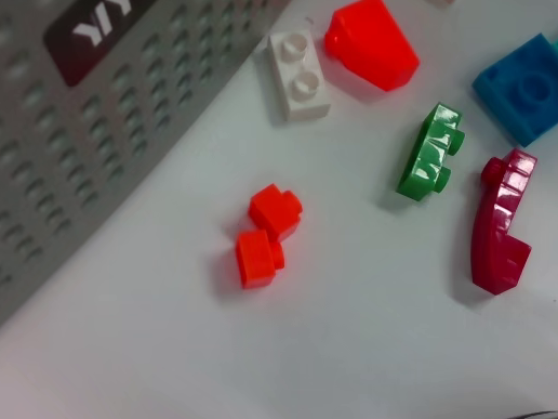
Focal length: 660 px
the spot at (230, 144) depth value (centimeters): 23.5
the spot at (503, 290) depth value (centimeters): 22.4
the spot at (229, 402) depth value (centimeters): 20.8
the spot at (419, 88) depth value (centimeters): 25.2
